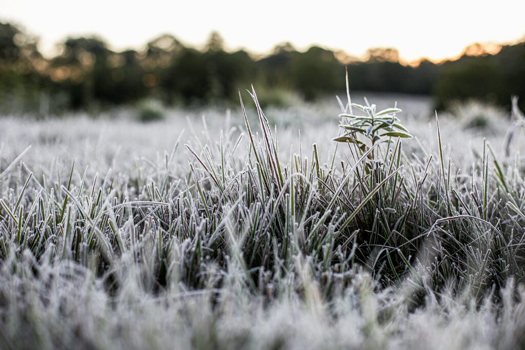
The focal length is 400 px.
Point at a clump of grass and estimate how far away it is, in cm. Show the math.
Pixel: (479, 116)
Opposite edges: (448, 109), (506, 122)
Span in the image = √((506 − 448)² + (122 − 109)²) = 59 px
Actual span ≈ 40.0 cm
Depth = focal length × actual span / span in the image = 400 × 40.0 / 59 = 271.2 cm
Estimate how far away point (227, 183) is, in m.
0.972
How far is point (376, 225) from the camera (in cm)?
95.9
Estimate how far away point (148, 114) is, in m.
3.478
